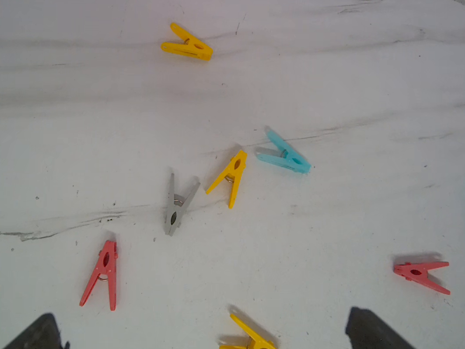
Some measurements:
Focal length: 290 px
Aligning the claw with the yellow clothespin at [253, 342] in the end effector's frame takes 0.05m right and 0.18m down.
